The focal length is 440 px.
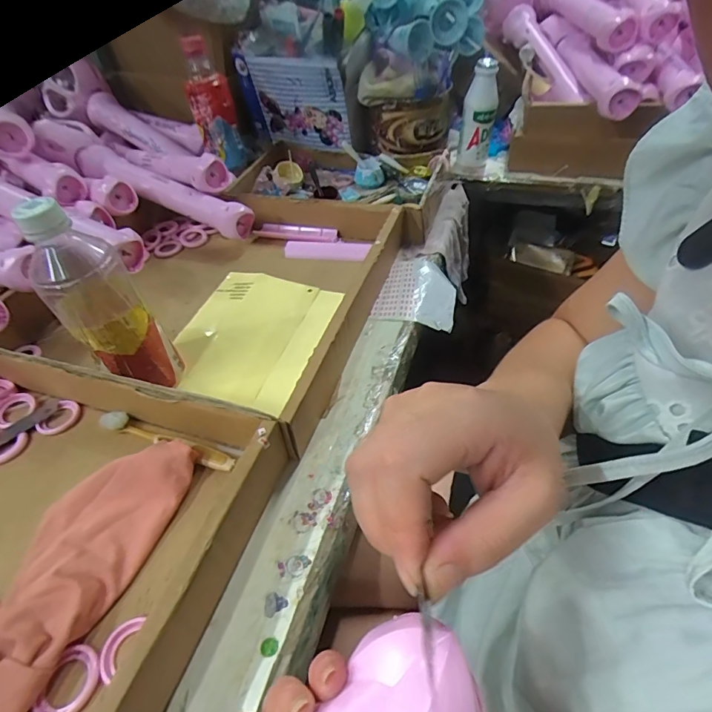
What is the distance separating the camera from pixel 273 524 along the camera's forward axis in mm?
329

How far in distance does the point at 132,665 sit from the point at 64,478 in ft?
0.638

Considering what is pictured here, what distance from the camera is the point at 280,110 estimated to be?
0.704 m

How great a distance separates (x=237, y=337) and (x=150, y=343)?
3.85 inches

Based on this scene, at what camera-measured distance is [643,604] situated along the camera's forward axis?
17.6 centimetres

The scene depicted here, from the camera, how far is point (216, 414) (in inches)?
13.47

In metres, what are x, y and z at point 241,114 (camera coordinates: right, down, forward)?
(-0.178, -0.375, 0.677)

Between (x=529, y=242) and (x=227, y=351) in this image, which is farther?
(x=529, y=242)

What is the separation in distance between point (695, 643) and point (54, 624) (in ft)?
1.115

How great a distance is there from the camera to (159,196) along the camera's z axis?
1.916 feet

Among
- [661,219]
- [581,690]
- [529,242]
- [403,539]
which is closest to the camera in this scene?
[403,539]

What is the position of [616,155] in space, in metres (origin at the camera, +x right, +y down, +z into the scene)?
(0.387, -0.298, 0.647)

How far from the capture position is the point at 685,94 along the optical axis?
1.792ft

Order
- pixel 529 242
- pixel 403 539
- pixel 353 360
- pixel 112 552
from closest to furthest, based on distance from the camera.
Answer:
pixel 403 539, pixel 112 552, pixel 353 360, pixel 529 242

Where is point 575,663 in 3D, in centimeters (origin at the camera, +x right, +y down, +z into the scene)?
(9.5, 13.3, 18.9)

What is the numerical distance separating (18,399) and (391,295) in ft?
1.287

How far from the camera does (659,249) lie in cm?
24.8

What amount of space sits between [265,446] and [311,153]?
57.3cm

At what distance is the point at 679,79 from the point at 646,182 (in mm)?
478

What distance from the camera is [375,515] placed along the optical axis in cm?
15.4

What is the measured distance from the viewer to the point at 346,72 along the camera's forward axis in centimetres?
63.9

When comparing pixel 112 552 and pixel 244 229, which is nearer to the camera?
pixel 112 552

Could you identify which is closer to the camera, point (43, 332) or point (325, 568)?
point (325, 568)
